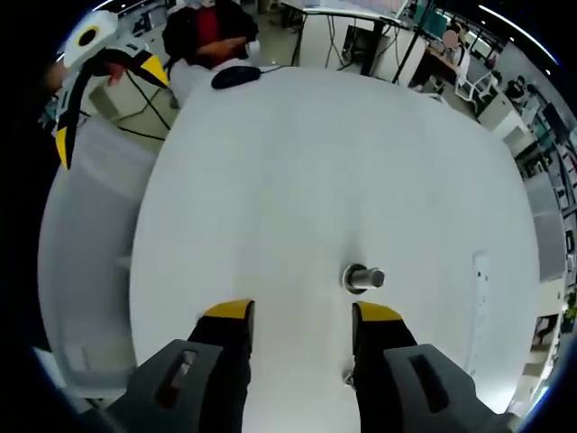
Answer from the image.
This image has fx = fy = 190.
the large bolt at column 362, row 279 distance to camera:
6.8 in.
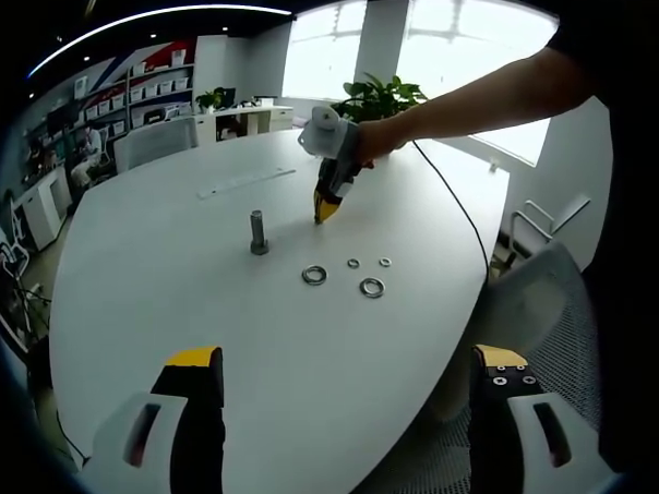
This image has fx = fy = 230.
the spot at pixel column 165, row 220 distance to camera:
15.6 in.
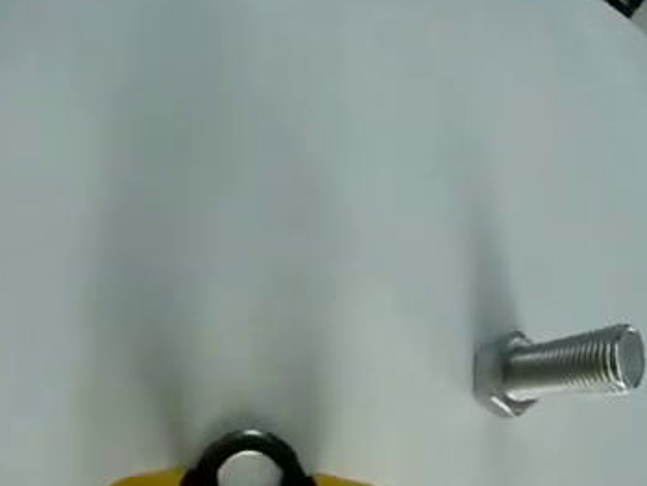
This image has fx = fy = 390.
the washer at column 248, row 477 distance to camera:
4.1 in.
